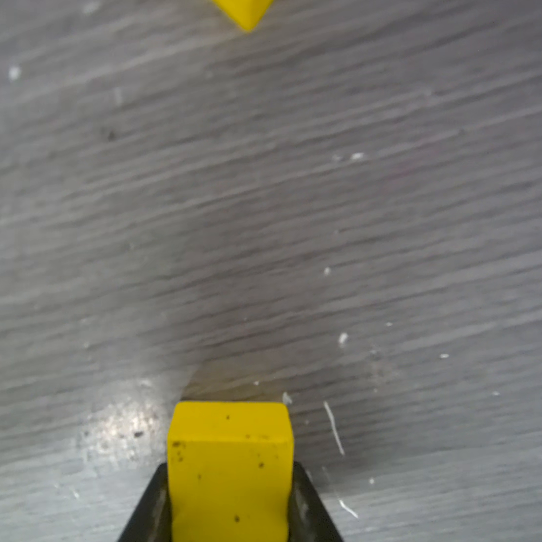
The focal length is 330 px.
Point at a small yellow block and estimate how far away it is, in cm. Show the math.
Position in the image: (228, 440)
Edges: (169, 492), (289, 492)
Size in the image = 289 - 169 = 120 px
Actual size: about 2.8 cm
Depth = focal length * actual size / size in the image = 330 * 2.8 / 120 = 7.7 cm
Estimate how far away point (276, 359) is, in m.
0.09
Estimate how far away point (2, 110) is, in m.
0.07
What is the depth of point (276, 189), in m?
0.08
